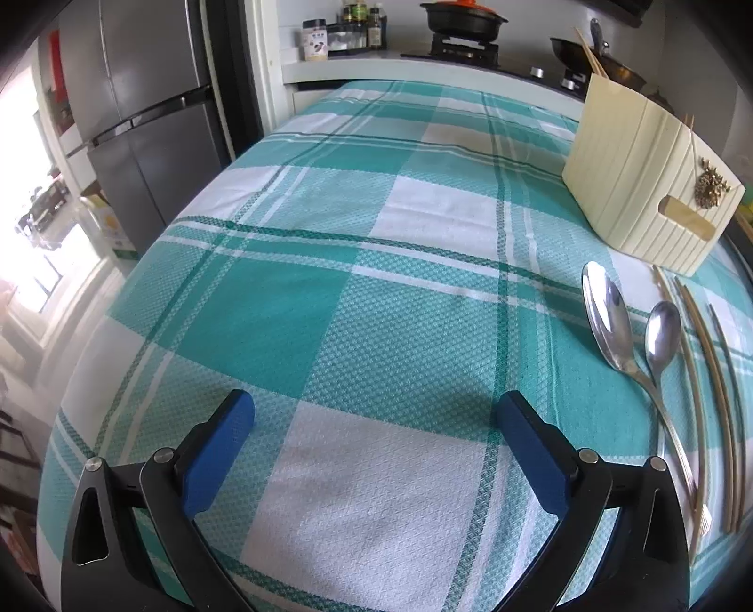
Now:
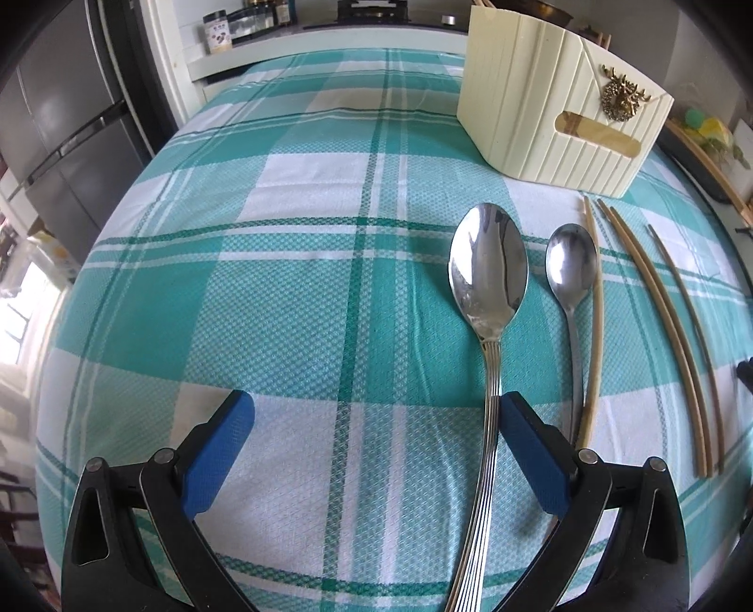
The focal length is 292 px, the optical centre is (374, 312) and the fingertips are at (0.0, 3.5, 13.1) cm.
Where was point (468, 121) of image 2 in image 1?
[575, 185]
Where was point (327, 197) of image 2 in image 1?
[465, 234]
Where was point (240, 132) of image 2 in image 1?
[354, 144]
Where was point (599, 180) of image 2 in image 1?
[678, 259]
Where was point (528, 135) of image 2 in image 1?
[636, 212]
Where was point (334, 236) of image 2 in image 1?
[479, 276]
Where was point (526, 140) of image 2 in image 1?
[634, 217]
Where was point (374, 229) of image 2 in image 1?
[515, 278]
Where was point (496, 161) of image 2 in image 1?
[602, 230]
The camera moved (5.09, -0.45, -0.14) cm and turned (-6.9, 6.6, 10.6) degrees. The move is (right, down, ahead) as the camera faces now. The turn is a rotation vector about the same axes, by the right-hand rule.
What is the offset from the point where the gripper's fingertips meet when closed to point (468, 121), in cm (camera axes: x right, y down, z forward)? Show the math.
Match in image 1: (575, 185)
Lens distortion: too large to triangulate
Depth ≈ 19.1 cm
Right of the camera ≈ 7.6 cm
Down from the camera ≈ -15.5 cm
From the fingertips = (right, down, depth) - fingertips = (7.6, -15.5, 19.1) - (0.0, 3.5, 13.1) = (7.6, -19.0, 6.0) cm
Between the fingers? no
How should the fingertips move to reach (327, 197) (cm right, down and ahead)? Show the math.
Match in image 1: (465, 234)
Lens distortion: too large to triangulate
Depth ≈ 15.7 cm
Right of the camera ≈ -2.7 cm
Down from the camera ≈ -6.6 cm
From the fingertips = (right, down, depth) - fingertips = (-2.7, -6.6, 15.7) - (0.0, 3.5, 13.1) = (-2.7, -10.1, 2.6) cm
Between the fingers? no
